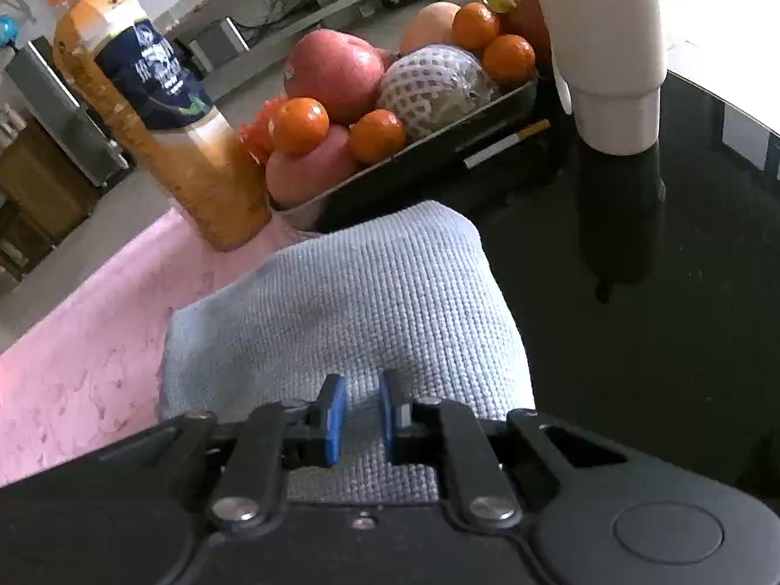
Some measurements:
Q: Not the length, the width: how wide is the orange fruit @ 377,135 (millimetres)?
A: approximately 40 millimetres
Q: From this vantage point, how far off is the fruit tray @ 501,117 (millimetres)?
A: approximately 296 millimetres
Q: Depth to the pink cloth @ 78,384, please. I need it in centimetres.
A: approximately 37.0 centimetres
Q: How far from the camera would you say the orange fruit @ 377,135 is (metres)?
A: approximately 0.283 metres
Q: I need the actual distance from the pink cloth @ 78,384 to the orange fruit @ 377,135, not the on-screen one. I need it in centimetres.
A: approximately 37.6 centimetres
